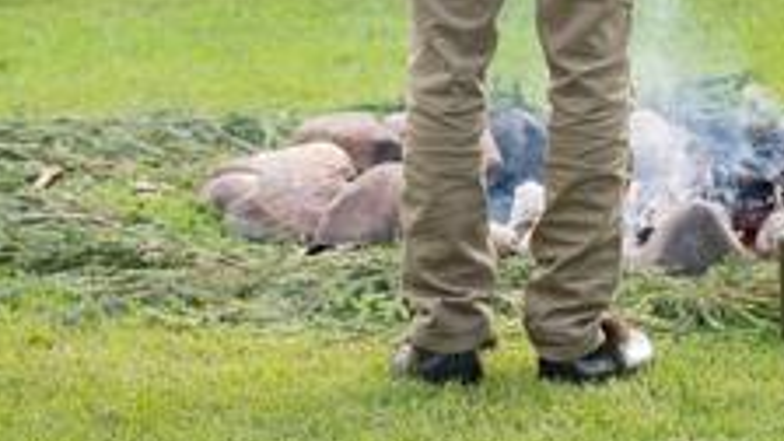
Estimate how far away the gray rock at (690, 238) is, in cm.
1136.7
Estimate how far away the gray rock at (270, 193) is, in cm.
1200.8
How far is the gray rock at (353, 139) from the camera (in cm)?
1252.3
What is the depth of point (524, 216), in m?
11.89
